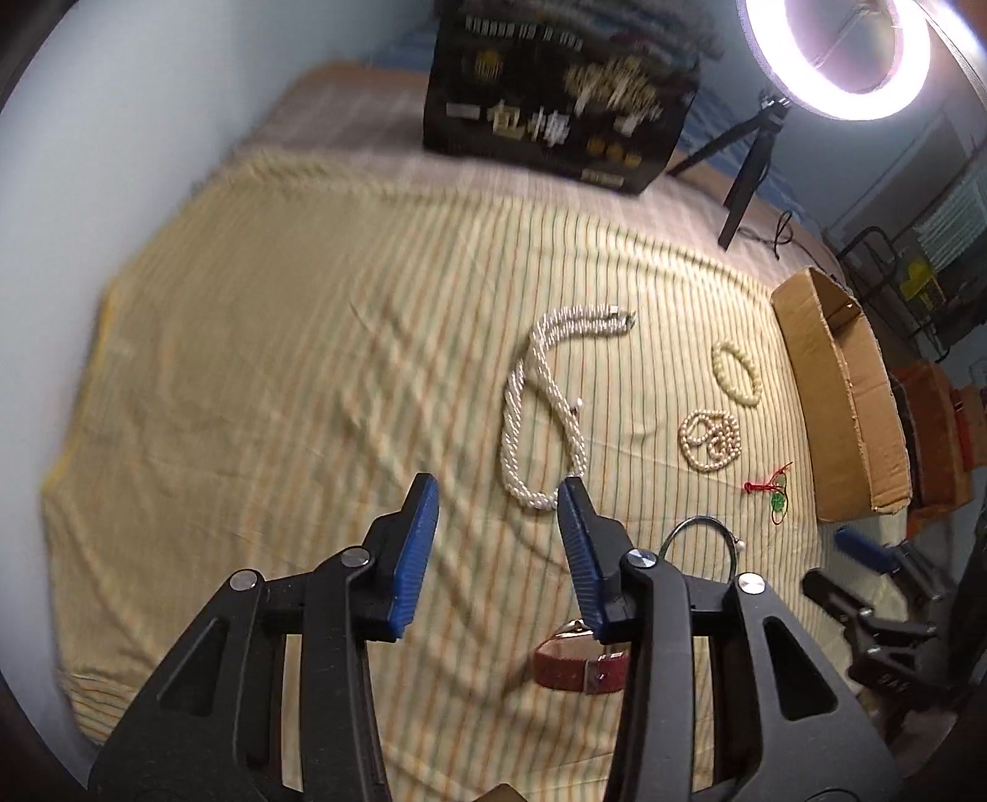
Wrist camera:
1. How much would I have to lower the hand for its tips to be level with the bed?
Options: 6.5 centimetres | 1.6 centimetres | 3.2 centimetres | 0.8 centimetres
6.5 centimetres
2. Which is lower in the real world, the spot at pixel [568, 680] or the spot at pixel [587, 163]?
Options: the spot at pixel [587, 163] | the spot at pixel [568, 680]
the spot at pixel [587, 163]
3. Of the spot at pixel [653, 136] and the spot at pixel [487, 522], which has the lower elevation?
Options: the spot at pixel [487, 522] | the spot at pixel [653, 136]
the spot at pixel [487, 522]
